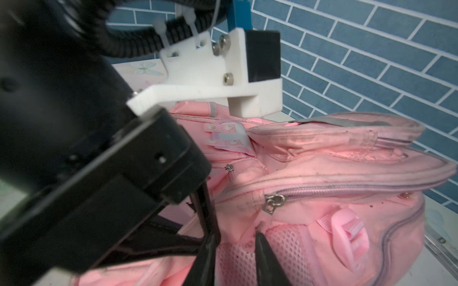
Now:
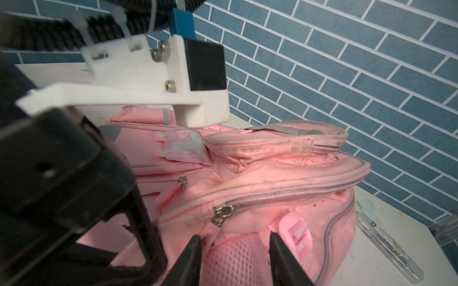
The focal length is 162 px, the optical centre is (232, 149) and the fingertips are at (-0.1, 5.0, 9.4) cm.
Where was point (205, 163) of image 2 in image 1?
[250, 153]
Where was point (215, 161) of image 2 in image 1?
[259, 152]
